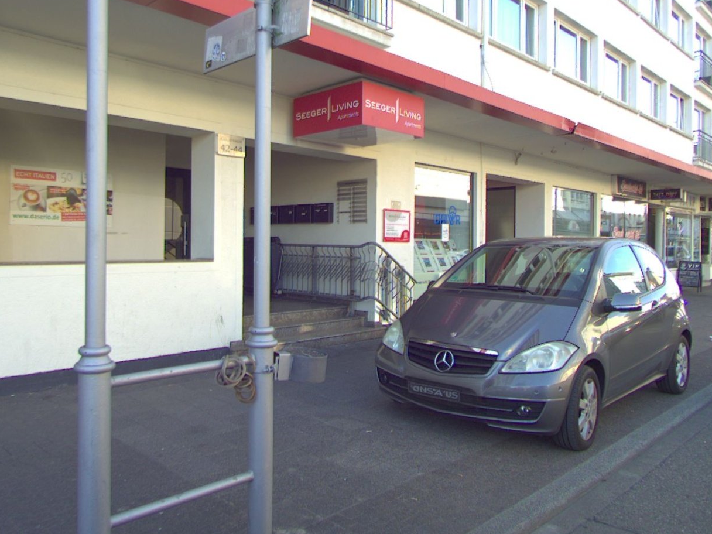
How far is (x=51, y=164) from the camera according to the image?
7215 mm

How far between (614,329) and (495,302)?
0.91 meters

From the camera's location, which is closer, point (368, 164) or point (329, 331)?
point (329, 331)

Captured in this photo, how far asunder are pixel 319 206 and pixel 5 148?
482 centimetres

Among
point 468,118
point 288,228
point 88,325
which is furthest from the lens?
point 288,228

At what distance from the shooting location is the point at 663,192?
18671 millimetres

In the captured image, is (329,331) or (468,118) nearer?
(329,331)

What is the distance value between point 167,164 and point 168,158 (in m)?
0.10

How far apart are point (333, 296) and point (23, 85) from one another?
19.0 feet

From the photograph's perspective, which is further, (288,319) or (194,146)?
(288,319)

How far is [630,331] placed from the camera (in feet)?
16.8

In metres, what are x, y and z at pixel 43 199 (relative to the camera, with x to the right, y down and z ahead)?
(-4.08, -0.84, 7.15)

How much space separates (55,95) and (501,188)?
1429 centimetres

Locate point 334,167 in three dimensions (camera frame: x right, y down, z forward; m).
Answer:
(-0.38, -1.60, 9.73)

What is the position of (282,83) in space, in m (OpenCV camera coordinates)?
(-0.35, -0.84, 2.70)

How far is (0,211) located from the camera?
6779mm

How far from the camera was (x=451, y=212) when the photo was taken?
425 inches

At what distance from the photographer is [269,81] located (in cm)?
273

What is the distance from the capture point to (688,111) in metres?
22.5

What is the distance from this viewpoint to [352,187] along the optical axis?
30.7 feet

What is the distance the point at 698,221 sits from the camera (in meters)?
22.7

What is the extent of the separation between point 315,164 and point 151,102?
4.17 metres

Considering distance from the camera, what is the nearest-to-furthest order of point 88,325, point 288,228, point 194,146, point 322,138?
point 88,325
point 194,146
point 322,138
point 288,228
